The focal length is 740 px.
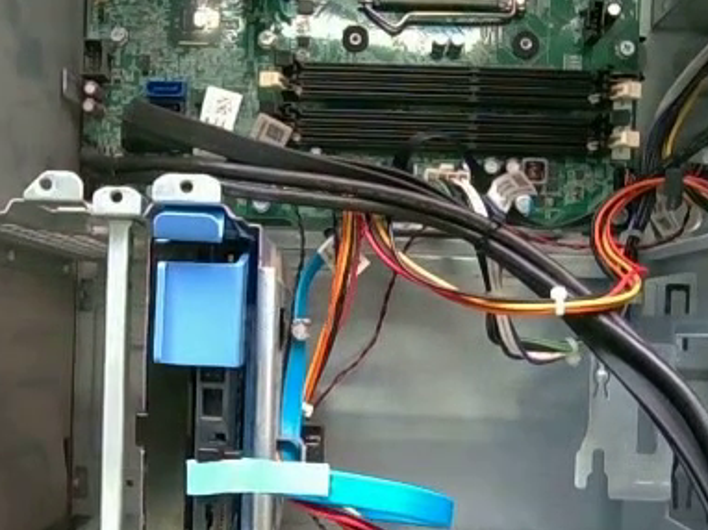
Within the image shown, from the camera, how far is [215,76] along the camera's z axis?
33.3cm

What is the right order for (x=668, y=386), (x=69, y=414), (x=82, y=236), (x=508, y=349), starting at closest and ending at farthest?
(x=668, y=386)
(x=82, y=236)
(x=508, y=349)
(x=69, y=414)

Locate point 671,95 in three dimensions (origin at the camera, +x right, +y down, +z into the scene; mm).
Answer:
(138, -73, 335)

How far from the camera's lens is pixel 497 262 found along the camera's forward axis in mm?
272

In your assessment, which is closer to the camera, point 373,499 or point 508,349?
point 373,499

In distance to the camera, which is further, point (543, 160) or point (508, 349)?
point (543, 160)

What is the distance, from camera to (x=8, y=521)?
244 millimetres

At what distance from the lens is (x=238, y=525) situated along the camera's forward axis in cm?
19.3

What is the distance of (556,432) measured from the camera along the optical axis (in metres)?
0.339

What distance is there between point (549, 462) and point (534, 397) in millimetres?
31

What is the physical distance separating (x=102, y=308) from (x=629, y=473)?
0.237 metres

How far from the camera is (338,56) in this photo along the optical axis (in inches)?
13.20

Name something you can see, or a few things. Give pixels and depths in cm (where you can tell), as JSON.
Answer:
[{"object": "metal drive cage", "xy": [108, 445], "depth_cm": 18.2}, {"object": "light-blue flat cable", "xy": [362, 492]}, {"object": "disk", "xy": [197, 445], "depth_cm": 18.4}]

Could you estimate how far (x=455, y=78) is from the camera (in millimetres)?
330

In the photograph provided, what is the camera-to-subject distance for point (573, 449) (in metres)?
0.339

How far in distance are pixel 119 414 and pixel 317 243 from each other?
16.6cm

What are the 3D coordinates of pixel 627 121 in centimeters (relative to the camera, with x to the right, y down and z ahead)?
(11.2, -5.8, 31.5)

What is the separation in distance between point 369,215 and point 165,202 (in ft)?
0.328
